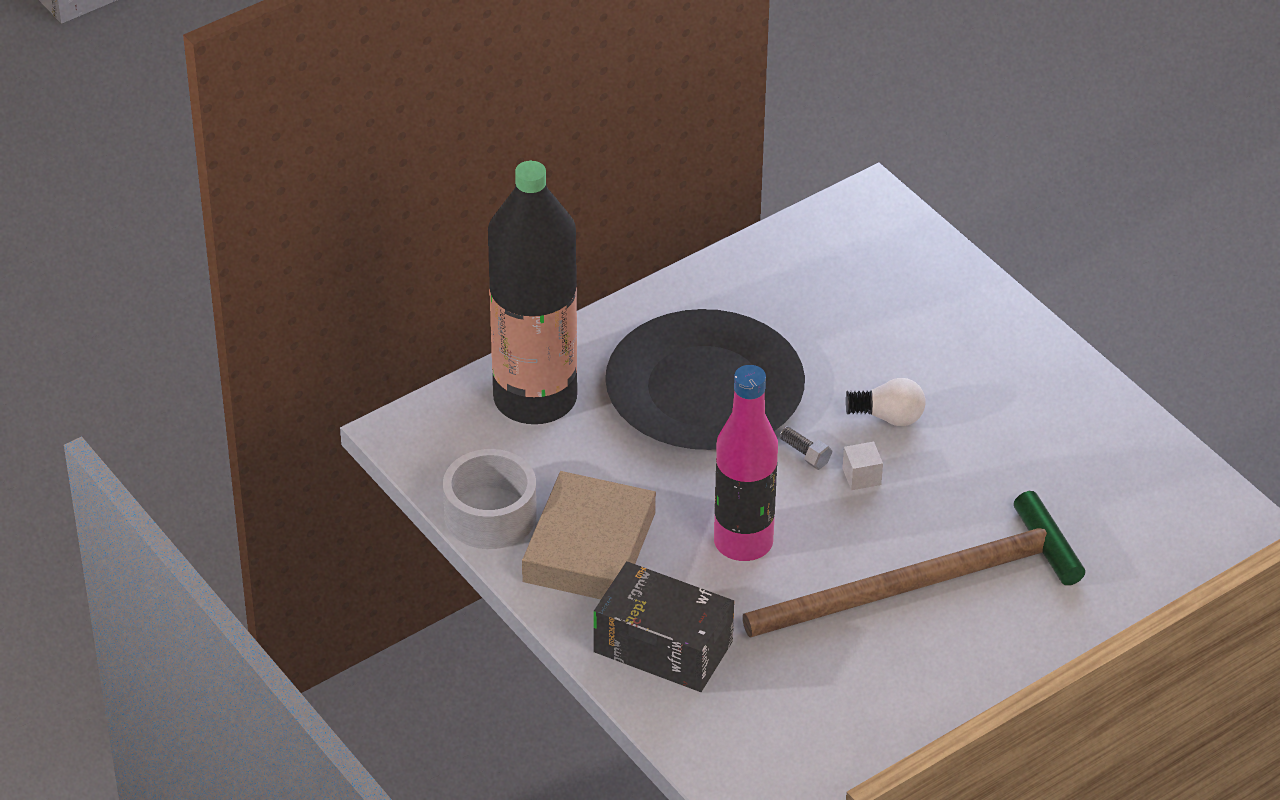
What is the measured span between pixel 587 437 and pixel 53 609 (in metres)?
1.005

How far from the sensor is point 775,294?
3.819 m

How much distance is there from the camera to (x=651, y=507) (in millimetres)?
3563

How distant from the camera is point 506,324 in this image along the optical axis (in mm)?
3589

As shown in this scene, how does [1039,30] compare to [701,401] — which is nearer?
[701,401]

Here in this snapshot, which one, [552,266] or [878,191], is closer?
[552,266]

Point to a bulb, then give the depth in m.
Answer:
(889, 402), 3.649 m

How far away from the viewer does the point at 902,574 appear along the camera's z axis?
350.0cm

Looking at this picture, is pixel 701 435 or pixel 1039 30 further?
pixel 1039 30

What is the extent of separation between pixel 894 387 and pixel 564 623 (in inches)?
17.34

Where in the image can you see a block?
(862,465)

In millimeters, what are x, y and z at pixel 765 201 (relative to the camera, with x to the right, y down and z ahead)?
(174, -275, 4921)

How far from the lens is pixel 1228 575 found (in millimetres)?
3188

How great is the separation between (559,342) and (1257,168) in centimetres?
168.6

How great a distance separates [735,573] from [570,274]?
342 mm

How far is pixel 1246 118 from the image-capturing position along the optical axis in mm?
5052

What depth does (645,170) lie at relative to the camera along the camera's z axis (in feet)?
13.424

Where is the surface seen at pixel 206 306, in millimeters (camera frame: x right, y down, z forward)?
(-582, -125, 4766)

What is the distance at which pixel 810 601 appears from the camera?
3475 millimetres
